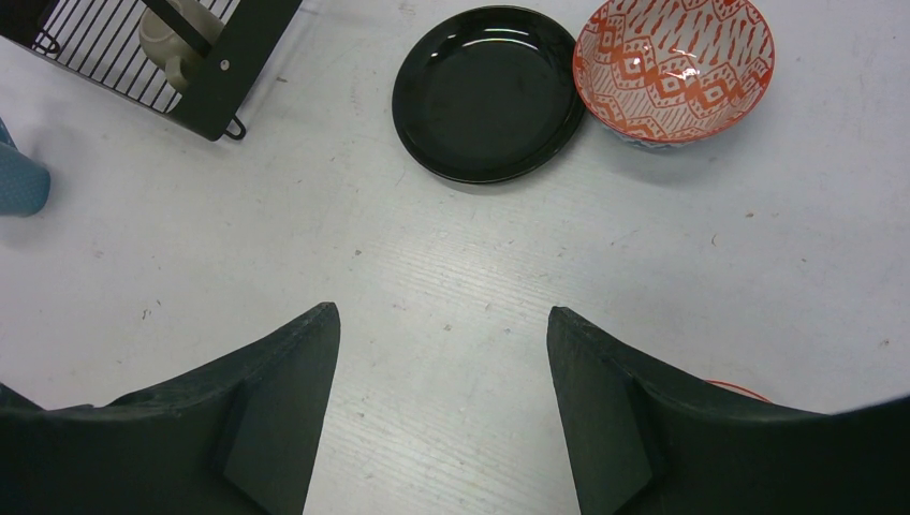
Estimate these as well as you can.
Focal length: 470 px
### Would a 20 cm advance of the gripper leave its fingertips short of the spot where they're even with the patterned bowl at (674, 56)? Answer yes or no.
yes

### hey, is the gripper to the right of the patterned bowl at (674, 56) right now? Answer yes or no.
no

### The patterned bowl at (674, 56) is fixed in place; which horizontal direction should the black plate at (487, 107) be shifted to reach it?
right

